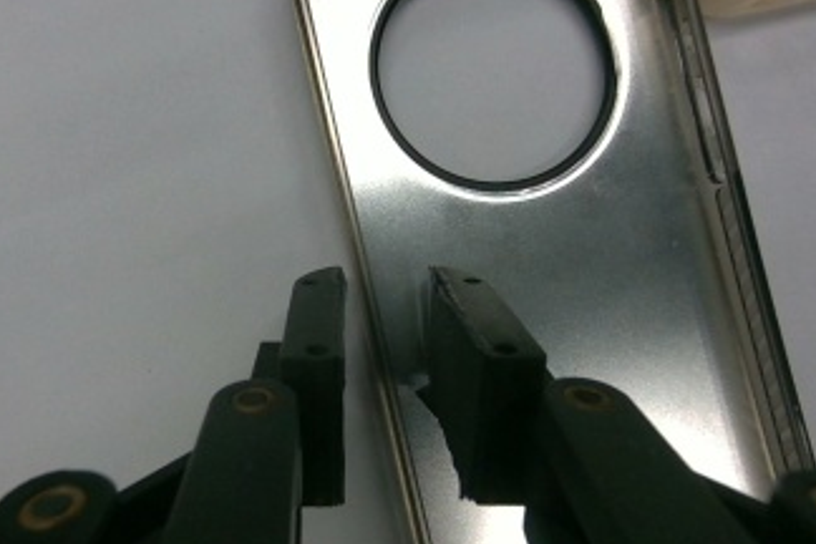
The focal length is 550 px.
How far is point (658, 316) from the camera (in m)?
0.118
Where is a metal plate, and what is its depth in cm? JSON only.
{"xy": [610, 245], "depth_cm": 11.8}
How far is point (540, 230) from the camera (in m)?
0.118
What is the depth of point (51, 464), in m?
0.110
